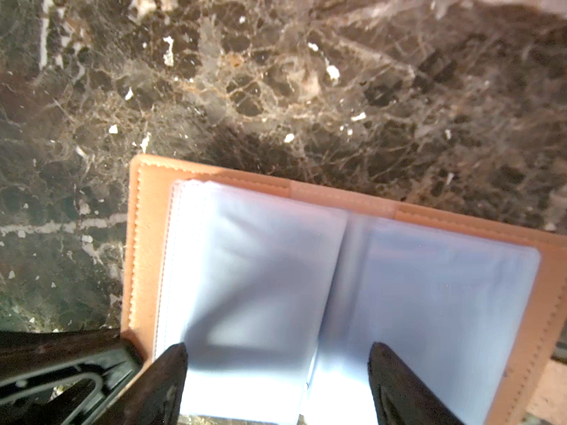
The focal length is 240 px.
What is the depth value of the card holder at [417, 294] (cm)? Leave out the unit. 8.4
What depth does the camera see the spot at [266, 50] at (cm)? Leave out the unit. 10.4
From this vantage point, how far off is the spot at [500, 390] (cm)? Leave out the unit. 8.7
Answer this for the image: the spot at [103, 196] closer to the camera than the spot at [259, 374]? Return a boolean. false
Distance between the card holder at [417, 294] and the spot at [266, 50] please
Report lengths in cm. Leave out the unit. 10.8
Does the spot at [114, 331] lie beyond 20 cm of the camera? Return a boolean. false
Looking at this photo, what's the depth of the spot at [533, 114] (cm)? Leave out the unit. 8.3
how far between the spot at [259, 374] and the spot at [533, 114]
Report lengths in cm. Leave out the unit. 13.0
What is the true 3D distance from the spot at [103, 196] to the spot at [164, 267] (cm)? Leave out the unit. 8.3
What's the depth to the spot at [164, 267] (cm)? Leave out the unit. 8.8
